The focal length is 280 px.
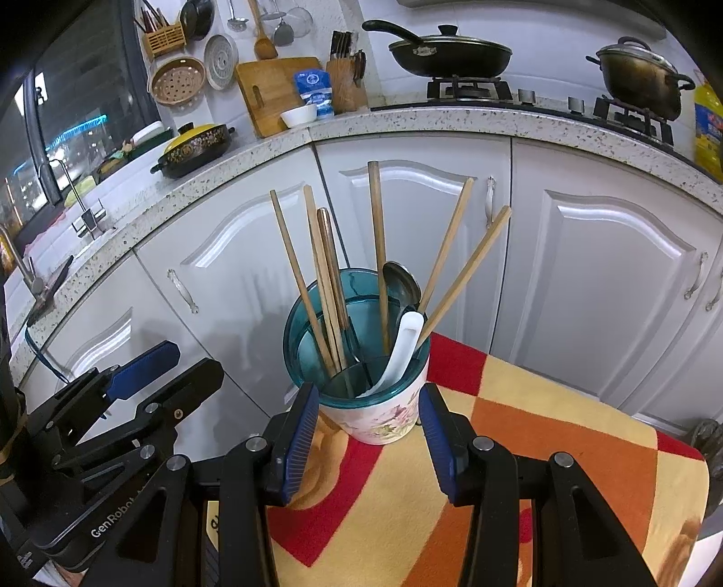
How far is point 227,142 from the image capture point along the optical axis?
25.98 inches

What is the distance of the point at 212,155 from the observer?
25.09 inches

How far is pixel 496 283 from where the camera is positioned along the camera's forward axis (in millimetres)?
557

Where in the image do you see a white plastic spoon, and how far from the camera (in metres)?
(401,350), 0.178 metres

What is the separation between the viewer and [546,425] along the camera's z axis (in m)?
0.24

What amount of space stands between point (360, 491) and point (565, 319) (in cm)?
53.6

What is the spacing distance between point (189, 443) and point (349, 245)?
68.3cm

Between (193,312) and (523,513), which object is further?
(193,312)

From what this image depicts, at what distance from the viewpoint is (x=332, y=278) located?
245mm

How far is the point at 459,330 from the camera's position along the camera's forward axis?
0.74 m

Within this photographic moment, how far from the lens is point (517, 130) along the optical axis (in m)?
0.30

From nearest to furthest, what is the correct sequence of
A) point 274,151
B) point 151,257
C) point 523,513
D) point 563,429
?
point 523,513 → point 563,429 → point 151,257 → point 274,151

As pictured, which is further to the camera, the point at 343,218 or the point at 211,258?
the point at 343,218

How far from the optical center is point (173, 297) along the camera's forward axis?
43.6cm

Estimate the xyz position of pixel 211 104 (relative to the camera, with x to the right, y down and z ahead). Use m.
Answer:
(-0.570, -0.807, 0.682)

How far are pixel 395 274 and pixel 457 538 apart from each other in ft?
0.80

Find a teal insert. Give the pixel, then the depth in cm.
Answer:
(348, 382), 26.5 cm

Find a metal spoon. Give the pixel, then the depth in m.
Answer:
(400,283), 0.219 m

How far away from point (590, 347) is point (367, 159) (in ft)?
2.15

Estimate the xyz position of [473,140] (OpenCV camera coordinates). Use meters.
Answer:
(0.184, -0.304, 0.370)
